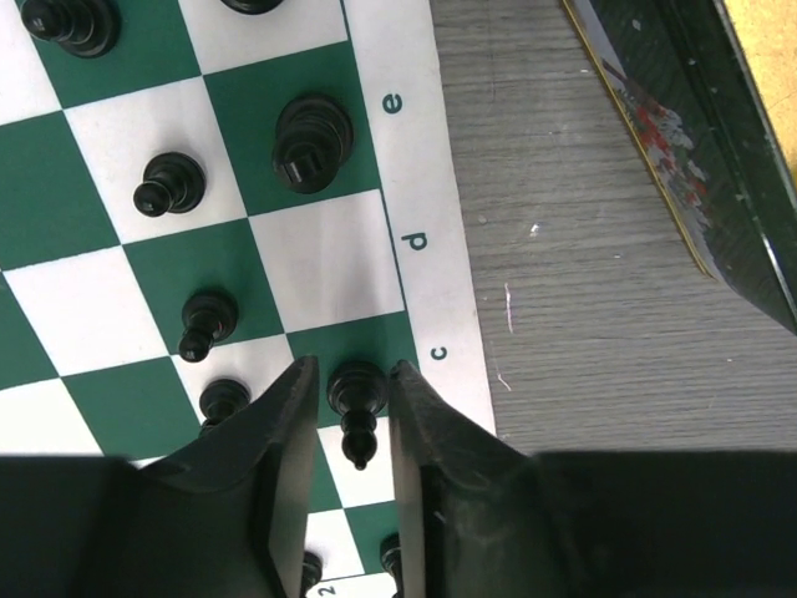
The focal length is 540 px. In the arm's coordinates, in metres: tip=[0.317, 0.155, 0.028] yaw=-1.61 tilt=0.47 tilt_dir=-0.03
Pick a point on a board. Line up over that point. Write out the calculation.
Board: pixel (16, 285)
Where the gripper would land: (350, 343)
Gap right in the image ≈ -0.098 m
Gap up in the image ≈ 0.019 m
Image right, in the arm's axes = (cos(yaw), sin(yaw)) = (cos(-1.61), sin(-1.61)) = (-0.039, -0.999)
Image up, in the arm's axes = (-sin(yaw), cos(yaw)) = (0.999, -0.039)
Move = gap right × image right + gap up × image up = -0.098 × (-0.039, -0.999) + 0.019 × (0.999, -0.039) = (0.023, 0.097) m
Target = tip + move = (0.317, 0.155) + (0.023, 0.097) = (0.340, 0.252) m
Length of the move = √(0.023² + 0.097²) = 0.100 m
Lined up to begin with (within 0.02 m)? 0.100 ≥ 0.02, so no
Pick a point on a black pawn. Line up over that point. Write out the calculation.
Black pawn: pixel (171, 192)
Where the gripper would land: (350, 343)
Gap right in the image ≈ -0.044 m
Gap up in the image ≈ 0.049 m
Image right, in the arm's axes = (cos(yaw), sin(yaw)) = (cos(-1.61), sin(-1.61)) = (-0.039, -0.999)
Image up, in the arm's axes = (-sin(yaw), cos(yaw)) = (0.999, -0.039)
Move = gap right × image right + gap up × image up = -0.044 × (-0.039, -0.999) + 0.049 × (0.999, -0.039) = (0.051, 0.042) m
Target = tip + move = (0.317, 0.155) + (0.051, 0.042) = (0.368, 0.197) m
Length of the move = √(0.051² + 0.042²) = 0.066 m
Lined up to begin with (within 0.02 m)? 0.066 ≥ 0.02, so no
